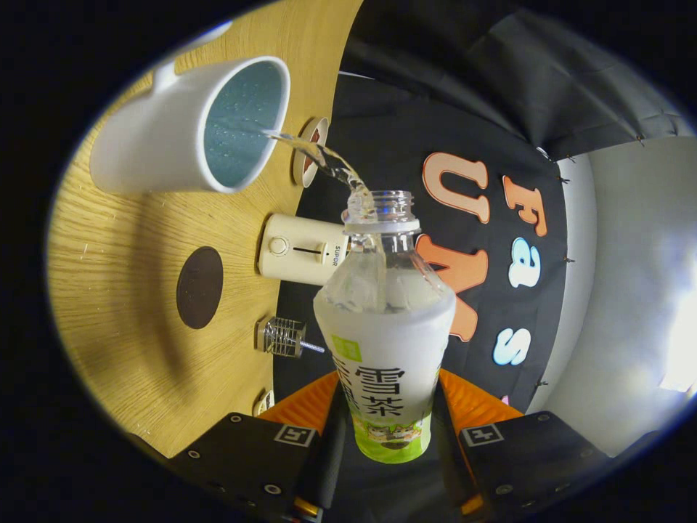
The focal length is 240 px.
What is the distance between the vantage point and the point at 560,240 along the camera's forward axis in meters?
0.881

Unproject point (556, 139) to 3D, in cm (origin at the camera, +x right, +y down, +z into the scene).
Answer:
(107.3, -81.2, 74.1)

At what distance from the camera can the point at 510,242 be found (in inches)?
30.62

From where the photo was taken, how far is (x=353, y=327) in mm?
79

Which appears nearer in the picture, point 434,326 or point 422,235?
point 434,326

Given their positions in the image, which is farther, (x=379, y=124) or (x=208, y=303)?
(x=379, y=124)

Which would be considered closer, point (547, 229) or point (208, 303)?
point (208, 303)

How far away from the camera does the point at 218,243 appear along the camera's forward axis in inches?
10.16

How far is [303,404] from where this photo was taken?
96 millimetres

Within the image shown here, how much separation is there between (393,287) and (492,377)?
1013 millimetres

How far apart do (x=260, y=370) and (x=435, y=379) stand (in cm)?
51.0

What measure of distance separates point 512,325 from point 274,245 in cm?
91.5

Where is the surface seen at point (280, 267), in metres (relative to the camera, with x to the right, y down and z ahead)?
(-0.118, 0.011, 0.401)

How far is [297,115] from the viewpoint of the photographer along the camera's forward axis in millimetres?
356

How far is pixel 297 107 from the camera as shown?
1.094 feet

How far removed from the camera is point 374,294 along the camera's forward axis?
0.082 meters

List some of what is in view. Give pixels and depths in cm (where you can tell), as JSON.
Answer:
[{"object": "white cup", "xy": [189, 131]}, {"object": "dial", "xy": [278, 246], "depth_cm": 39.1}, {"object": "dark round coaster", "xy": [200, 287], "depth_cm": 22.1}, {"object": "wooden table", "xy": [124, 290]}, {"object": "clear plastic bottle", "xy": [385, 327]}]

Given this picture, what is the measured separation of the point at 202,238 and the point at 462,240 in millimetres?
742
